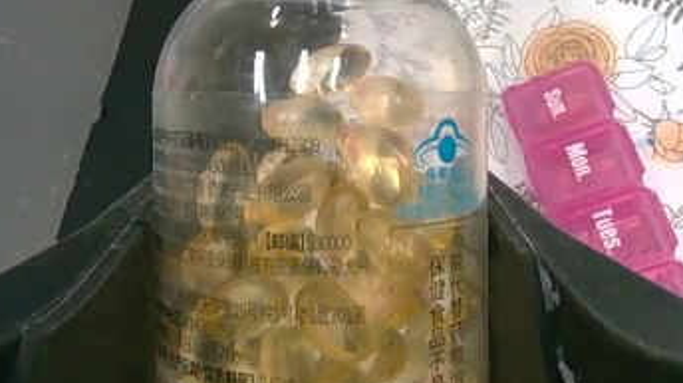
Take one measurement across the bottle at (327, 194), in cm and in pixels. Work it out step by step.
Real span ≈ 4.6 cm
Opposite edges: (155, 197), (485, 193)
Span in the image = √((485 − 155)² + (197 − 193)²) = 330 px
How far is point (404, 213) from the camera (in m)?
0.10
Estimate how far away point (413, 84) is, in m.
0.10
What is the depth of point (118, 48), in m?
0.44
